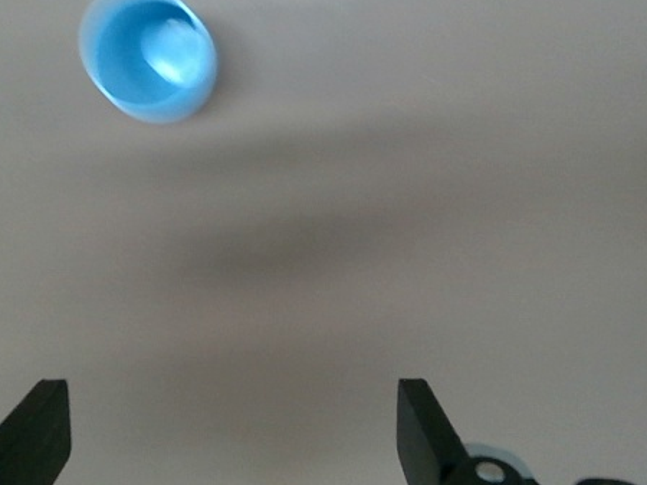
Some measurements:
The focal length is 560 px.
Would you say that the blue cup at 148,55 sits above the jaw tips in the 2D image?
yes
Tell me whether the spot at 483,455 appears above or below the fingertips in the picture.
below
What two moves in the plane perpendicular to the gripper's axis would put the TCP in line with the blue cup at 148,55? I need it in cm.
8.2 left; 13.4 up
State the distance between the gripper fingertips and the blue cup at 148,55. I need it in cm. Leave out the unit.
31.3
